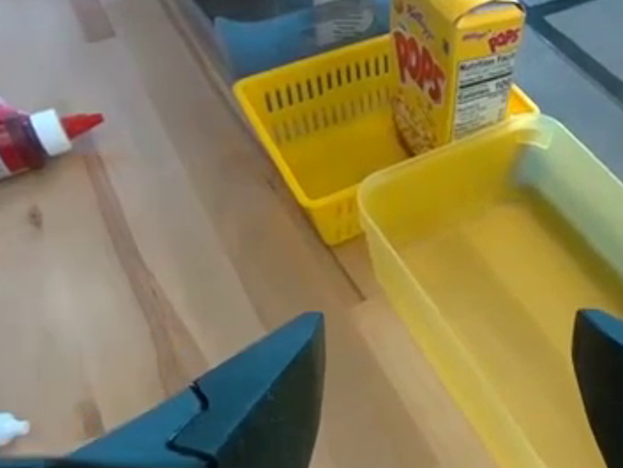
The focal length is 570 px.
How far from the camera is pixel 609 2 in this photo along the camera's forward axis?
194.9 centimetres

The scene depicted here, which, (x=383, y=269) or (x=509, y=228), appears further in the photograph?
(x=509, y=228)

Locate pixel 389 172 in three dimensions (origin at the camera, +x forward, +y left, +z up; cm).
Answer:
(29.6, -4.1, 3.2)

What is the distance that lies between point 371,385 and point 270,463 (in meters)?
0.225

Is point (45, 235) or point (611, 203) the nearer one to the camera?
point (611, 203)

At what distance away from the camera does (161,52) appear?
0.477 metres

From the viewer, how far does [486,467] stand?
0.260 meters

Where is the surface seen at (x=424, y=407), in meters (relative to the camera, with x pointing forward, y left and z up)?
(0.281, -0.057, -0.087)

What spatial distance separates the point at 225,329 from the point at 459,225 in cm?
14.9

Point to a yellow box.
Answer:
[456, 36]

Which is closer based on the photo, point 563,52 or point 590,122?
point 590,122

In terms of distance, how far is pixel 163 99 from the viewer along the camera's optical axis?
44.2 centimetres

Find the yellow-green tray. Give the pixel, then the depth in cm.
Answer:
(514, 322), 30.2 cm

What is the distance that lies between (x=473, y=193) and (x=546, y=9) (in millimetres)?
1933

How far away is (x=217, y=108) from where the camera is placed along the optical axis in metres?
0.431

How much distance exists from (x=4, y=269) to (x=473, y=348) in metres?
0.271

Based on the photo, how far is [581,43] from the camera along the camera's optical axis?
71.61 inches

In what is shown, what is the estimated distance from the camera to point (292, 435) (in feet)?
0.274

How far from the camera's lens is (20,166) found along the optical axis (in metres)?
0.393
